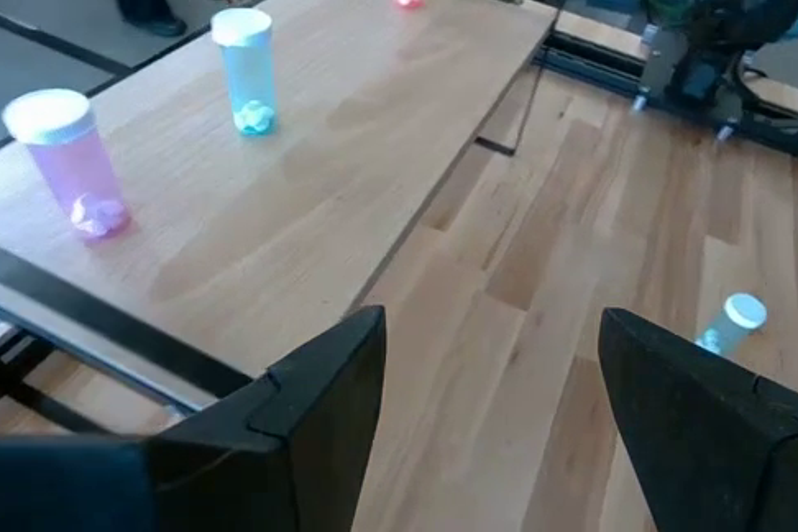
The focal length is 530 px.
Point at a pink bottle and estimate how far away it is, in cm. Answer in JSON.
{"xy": [48, 119], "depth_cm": 19.2}
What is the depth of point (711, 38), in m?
0.59
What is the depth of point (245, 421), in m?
0.06
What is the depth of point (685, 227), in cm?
51.7
